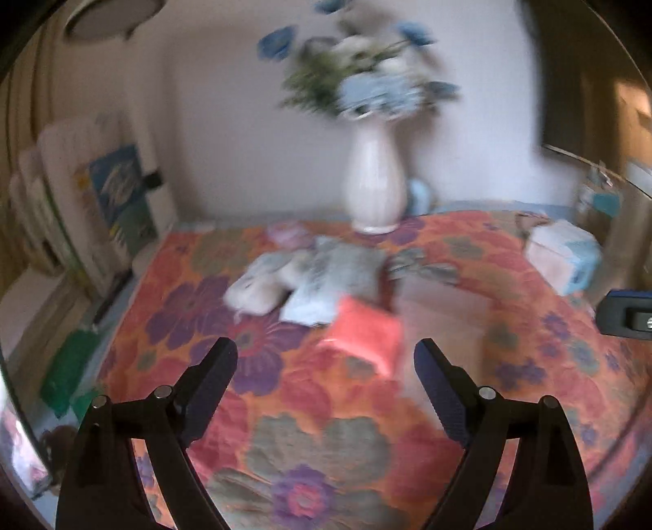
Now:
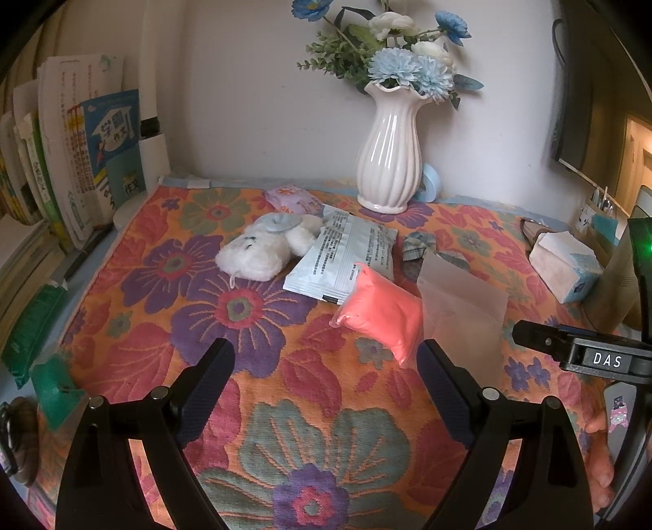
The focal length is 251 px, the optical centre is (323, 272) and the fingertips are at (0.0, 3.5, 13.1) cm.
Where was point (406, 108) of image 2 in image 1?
[381, 129]
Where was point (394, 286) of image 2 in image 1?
[375, 308]
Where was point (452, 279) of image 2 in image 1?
[428, 296]
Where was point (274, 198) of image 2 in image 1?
[273, 234]
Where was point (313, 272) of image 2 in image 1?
[305, 302]
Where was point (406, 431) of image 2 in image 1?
[389, 436]
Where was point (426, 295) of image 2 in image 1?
[406, 312]
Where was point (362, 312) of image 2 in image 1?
[346, 335]
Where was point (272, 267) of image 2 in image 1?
[269, 302]
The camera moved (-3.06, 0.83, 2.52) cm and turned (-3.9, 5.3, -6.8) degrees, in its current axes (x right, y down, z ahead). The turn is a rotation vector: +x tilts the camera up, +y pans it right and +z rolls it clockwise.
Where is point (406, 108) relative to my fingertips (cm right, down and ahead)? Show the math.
In image 1: (381, 129)
Lens distortion: too large to triangulate
Depth ~ 23.6 cm
Right of the camera ~ 9.7 cm
Down from the camera ~ -19.2 cm
Offset = (right, down, depth) - fingertips = (9.7, -19.2, 23.6) - (0.0, 3.5, 13.1) = (9.7, -22.7, 10.5) cm
Between the fingers? no
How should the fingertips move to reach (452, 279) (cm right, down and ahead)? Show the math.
In image 1: (428, 296)
Lens distortion: too large to triangulate
Depth ~ 16.7 cm
Right of the camera ~ 9.5 cm
Down from the camera ~ 0.6 cm
Offset = (right, down, depth) - fingertips = (9.5, 0.6, 16.7) - (0.0, 3.5, 13.1) = (9.5, -2.9, 3.6) cm
Between the fingers? no
